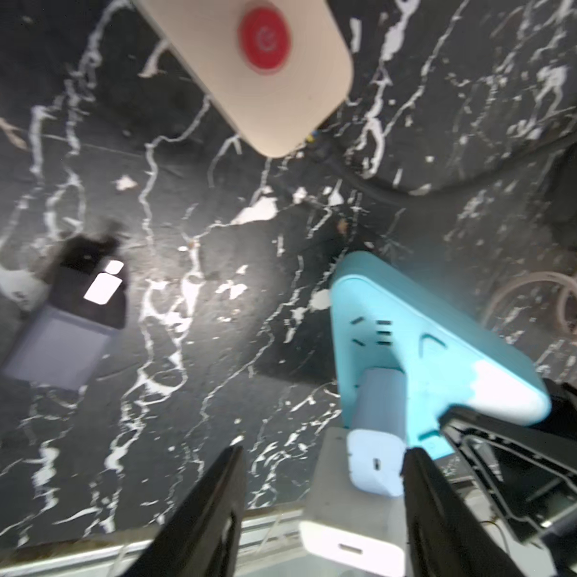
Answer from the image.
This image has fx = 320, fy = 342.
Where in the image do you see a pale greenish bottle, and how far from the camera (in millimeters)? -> not found
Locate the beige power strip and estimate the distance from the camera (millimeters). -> x=264, y=50, 99 mm
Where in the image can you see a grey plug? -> x=60, y=344
